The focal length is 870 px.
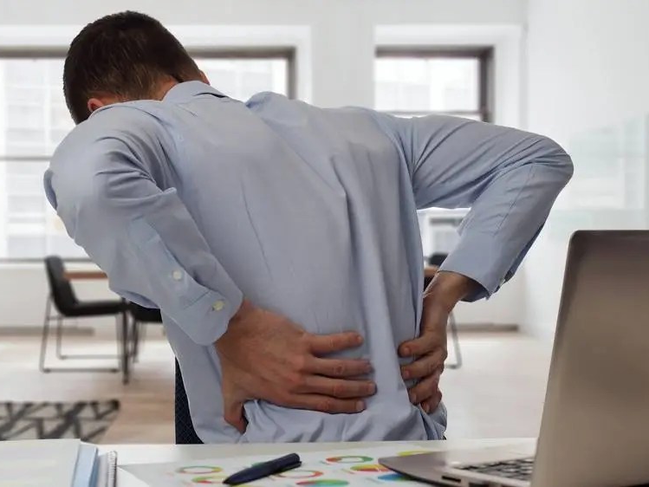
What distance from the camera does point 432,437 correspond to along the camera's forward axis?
4.17 ft

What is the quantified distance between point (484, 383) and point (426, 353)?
14.5ft

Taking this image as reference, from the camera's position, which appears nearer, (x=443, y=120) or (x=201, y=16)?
(x=443, y=120)

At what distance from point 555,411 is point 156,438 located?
361 cm

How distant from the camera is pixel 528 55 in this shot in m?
8.22

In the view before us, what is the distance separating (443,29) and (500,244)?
724cm

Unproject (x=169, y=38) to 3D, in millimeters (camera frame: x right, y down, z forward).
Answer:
(-238, -314, 1327)

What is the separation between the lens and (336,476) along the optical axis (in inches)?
34.1

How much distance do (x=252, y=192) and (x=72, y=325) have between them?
714cm

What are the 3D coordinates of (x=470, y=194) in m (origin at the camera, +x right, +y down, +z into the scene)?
(0.24, -0.08, 1.41)

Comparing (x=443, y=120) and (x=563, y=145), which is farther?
(x=563, y=145)

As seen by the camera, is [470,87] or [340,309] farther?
[470,87]

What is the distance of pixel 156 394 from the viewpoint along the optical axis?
5209mm

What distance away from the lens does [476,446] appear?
105 cm

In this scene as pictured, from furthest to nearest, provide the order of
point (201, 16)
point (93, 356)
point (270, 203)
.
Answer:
point (201, 16)
point (93, 356)
point (270, 203)

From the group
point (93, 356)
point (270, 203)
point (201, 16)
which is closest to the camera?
point (270, 203)

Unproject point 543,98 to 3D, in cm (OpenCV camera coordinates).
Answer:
(198, -131, 787)

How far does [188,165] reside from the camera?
3.82 ft

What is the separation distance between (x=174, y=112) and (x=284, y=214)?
0.68 feet

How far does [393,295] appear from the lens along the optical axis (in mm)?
1242

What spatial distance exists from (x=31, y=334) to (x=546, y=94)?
5.17 m

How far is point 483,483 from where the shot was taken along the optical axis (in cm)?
79

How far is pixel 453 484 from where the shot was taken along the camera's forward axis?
82 cm
